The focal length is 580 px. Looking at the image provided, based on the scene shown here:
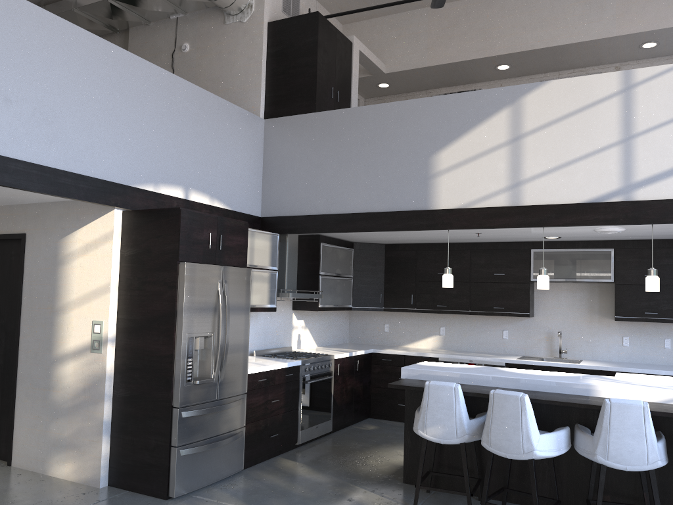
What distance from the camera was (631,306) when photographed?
6485 millimetres

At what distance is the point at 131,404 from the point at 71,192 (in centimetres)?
168

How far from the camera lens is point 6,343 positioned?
207 inches

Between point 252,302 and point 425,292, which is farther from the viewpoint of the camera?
point 425,292

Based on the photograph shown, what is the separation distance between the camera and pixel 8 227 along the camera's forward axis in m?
5.27

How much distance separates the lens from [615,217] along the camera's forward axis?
188 inches

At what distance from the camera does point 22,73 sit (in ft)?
13.0

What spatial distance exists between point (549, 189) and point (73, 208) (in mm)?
4063

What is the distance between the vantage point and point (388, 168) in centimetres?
578

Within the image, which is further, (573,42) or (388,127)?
(573,42)

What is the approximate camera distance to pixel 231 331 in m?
4.88

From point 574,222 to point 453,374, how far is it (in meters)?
1.65

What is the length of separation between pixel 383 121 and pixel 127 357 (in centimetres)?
327

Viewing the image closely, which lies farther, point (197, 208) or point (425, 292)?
point (425, 292)

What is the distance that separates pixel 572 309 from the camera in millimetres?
7067

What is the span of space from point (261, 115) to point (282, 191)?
0.94 meters

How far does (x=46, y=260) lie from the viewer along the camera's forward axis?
16.4 feet

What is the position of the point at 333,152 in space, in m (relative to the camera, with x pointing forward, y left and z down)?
(6.08, 0.03, -1.14)

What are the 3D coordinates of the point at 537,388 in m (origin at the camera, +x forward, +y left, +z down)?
(4.45, -1.53, 0.97)

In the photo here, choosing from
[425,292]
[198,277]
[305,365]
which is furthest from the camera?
[425,292]

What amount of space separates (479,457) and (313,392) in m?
2.07

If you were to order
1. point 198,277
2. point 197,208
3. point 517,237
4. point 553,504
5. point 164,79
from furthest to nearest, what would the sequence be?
point 517,237 → point 197,208 → point 164,79 → point 198,277 → point 553,504

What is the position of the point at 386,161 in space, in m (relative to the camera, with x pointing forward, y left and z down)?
(5.79, -0.49, -0.99)
